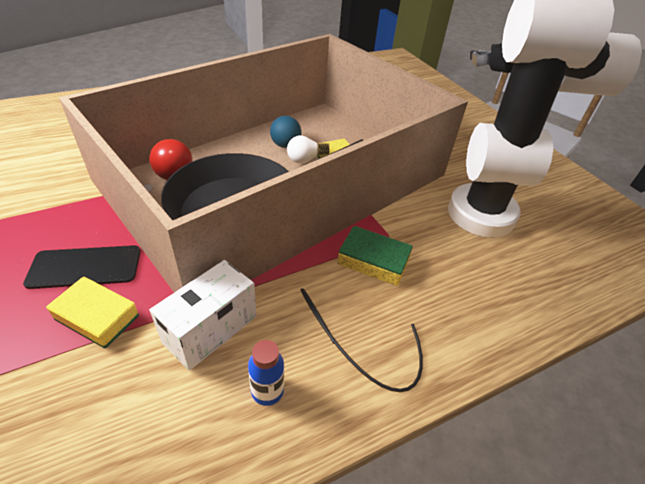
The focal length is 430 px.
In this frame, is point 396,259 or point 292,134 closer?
point 396,259

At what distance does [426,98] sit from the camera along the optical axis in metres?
0.857

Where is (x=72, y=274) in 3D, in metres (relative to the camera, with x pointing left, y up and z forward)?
(0.381, -0.050, 0.650)

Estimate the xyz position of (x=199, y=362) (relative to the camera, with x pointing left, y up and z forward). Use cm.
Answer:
(16.4, -16.1, 56.8)

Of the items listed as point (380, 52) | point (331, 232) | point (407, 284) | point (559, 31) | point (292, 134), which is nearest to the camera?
point (559, 31)

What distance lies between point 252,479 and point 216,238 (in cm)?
29.3

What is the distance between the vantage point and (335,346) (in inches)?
23.73

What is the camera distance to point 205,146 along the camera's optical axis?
93.4 cm

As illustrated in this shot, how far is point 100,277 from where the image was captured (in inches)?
25.58

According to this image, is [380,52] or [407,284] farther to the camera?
[380,52]

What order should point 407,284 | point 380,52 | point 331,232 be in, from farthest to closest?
point 380,52, point 331,232, point 407,284

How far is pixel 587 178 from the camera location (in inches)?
37.28

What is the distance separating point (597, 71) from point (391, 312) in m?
0.511

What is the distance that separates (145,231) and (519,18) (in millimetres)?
615

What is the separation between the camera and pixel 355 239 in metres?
0.709

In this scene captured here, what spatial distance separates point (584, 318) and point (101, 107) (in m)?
0.884

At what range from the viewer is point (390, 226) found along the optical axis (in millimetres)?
791

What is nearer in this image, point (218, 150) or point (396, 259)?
point (396, 259)

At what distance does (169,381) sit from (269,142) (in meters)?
0.583

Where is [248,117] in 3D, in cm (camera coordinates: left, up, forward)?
(16.9, 28.6, 97.7)

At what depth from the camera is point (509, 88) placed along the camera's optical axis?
2.159 feet

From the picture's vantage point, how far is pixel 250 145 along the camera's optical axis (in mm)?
947

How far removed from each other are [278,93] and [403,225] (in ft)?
1.481
